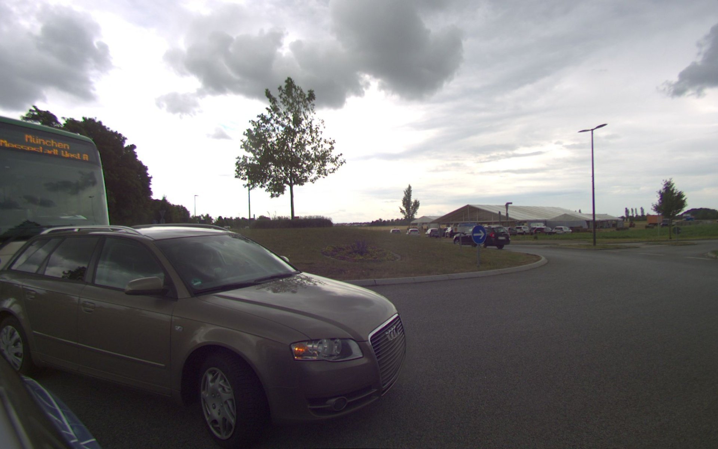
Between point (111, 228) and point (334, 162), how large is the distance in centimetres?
1599

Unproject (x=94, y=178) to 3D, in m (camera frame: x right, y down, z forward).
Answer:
(-4.81, -0.80, 6.93)

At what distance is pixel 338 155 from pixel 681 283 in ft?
46.1

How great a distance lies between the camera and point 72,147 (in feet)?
21.5

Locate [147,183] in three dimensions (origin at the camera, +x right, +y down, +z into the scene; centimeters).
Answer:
(-2957, -546, 5344)

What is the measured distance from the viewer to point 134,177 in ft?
156

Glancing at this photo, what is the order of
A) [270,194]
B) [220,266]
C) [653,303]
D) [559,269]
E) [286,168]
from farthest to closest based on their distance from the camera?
[286,168], [270,194], [559,269], [653,303], [220,266]

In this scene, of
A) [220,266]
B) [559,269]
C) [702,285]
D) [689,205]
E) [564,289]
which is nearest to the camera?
[220,266]

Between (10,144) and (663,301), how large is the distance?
36.1 ft

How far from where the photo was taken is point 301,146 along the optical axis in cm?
1778

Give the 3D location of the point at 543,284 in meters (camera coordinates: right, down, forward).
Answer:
(4.37, 1.37, 8.57)

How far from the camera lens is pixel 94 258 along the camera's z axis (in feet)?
10.4

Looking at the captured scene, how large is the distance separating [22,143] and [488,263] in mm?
12075

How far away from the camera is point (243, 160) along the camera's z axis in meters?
20.4

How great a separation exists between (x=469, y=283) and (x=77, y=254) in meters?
7.54

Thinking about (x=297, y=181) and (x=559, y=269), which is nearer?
(x=559, y=269)

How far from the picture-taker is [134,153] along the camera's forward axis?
176ft

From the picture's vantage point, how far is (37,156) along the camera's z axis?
6.08m

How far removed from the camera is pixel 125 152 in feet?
171

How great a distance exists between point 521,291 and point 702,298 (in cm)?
312

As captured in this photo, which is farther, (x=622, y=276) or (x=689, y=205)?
(x=689, y=205)

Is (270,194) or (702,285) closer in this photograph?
(702,285)

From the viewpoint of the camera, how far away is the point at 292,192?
2001cm
